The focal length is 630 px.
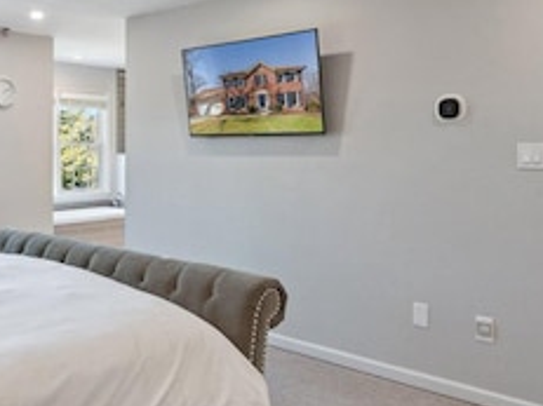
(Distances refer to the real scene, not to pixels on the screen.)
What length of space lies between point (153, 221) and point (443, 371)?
7.72 ft

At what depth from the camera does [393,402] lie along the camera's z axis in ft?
11.9

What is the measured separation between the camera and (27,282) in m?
2.66

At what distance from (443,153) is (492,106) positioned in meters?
0.35

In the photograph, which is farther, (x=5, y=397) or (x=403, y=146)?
(x=403, y=146)

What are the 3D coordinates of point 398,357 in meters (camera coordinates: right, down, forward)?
(0.67, 0.87, 3.93)

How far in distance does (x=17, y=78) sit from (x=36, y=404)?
170 inches

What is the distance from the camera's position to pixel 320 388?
12.3ft

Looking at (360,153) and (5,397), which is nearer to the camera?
(5,397)

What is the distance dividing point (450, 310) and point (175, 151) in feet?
7.40

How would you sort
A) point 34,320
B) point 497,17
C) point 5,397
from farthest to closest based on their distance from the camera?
point 497,17, point 34,320, point 5,397

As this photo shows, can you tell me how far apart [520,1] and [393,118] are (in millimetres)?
872

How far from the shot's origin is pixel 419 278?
381cm

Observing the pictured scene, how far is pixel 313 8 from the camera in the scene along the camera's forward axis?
4041mm

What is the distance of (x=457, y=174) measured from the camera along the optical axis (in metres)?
3.64

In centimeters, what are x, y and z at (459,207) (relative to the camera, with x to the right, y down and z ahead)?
(95, 0, 365)

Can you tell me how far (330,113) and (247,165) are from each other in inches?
28.6

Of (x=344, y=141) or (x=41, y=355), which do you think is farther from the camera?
(x=344, y=141)

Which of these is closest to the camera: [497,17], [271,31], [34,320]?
[34,320]

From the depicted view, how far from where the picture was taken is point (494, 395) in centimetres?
362

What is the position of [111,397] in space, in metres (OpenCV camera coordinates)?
(-0.51, 0.60, 1.96)

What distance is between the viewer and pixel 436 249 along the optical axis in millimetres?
3744

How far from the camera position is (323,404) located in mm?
3506
